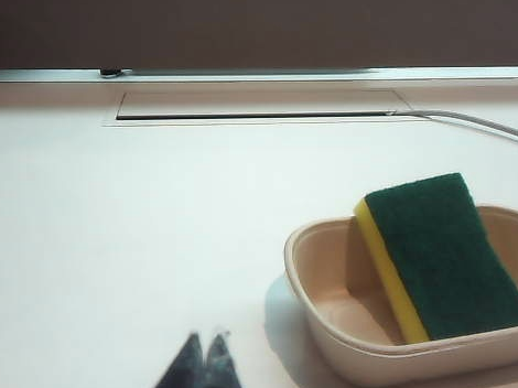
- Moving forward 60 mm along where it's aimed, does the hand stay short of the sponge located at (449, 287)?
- yes
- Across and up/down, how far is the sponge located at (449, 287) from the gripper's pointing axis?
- right by 117 mm, then down by 124 mm
